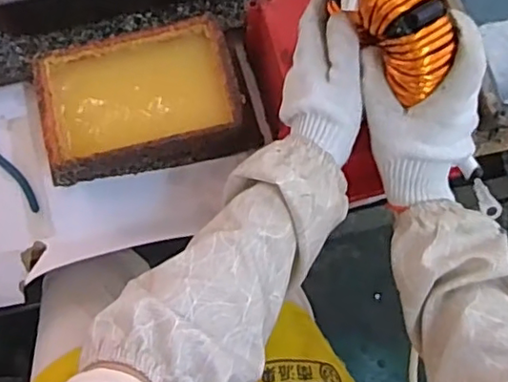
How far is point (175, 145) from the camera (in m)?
0.619
